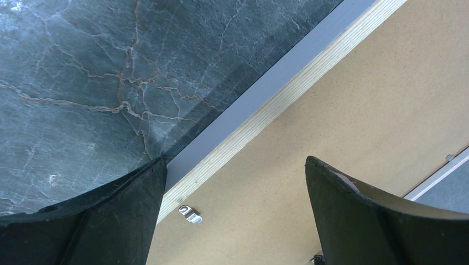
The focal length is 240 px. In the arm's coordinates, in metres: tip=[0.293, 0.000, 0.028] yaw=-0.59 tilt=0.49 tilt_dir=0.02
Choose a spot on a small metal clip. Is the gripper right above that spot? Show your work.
Small metal clip: pixel (192, 217)
Where the gripper would land: (231, 157)
Offset right in the image ≈ -0.030 m
Offset up in the image ≈ -0.056 m
Image right, in the arm's axes = (cos(yaw), sin(yaw)) = (cos(-0.59), sin(-0.59)) = (0.831, -0.556)
Image up, in the arm's axes = (-sin(yaw), cos(yaw)) = (0.556, 0.831)
Move = offset right * image right + offset up * image up = -0.030 * (0.831, -0.556) + (-0.056) * (0.556, 0.831) = (-0.056, -0.030) m
Target = tip + move = (0.293, 0.000) + (-0.056, -0.030) = (0.237, -0.030) m
Distance to move = sqrt((-0.056)^2 + (-0.030)^2) = 0.064 m
Lined up (within 0.02 m)? 0.064 >= 0.02, so no
